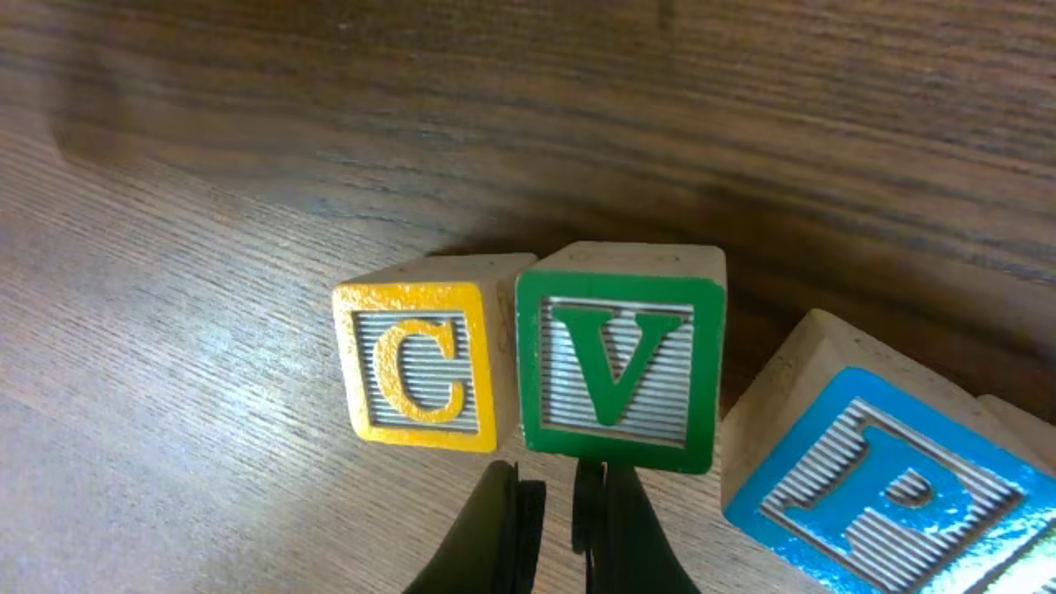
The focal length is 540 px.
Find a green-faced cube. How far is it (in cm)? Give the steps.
Pixel: (621, 302)
Endpoints: (519, 352), (720, 360)
Apparent span = √((720 - 519)² + (360 - 352)²) = 201 px
Actual span ≈ 2.8 cm
Depth = focal length · actual span / apparent span = 540 · 2.8 / 201 = 7.5 cm
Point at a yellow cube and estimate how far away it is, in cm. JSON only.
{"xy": [423, 314], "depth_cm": 8.7}
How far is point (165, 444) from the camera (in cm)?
16.9
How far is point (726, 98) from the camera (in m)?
0.094
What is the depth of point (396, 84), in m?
0.115
